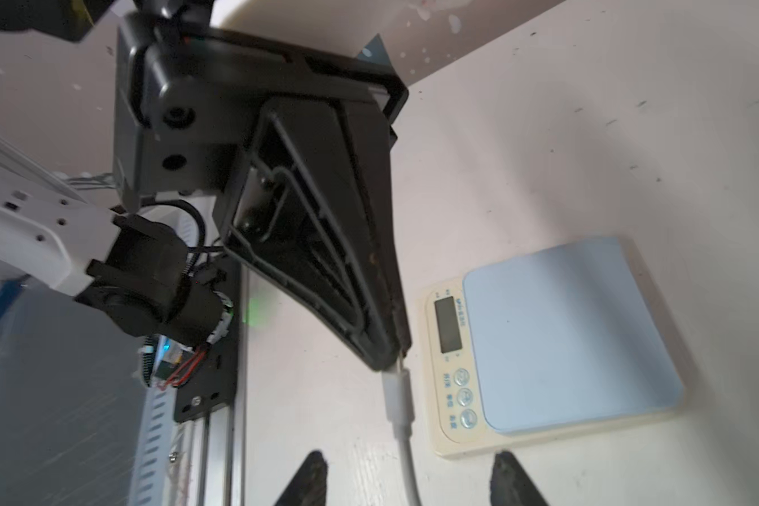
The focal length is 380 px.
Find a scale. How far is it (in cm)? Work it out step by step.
Location: (548, 357)
Edge pixels: (428, 370), (652, 320)
Size in pixels = sqrt((652 - 428)^2 + (370 - 320)^2) = 230 px
Real size ≈ 16.6 cm
Distance = focal length * real size / size in pixels = 380 * 16.6 / 230 = 27.4 cm
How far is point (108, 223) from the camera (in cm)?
33.8
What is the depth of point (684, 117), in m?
0.371
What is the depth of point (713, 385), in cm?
25.7
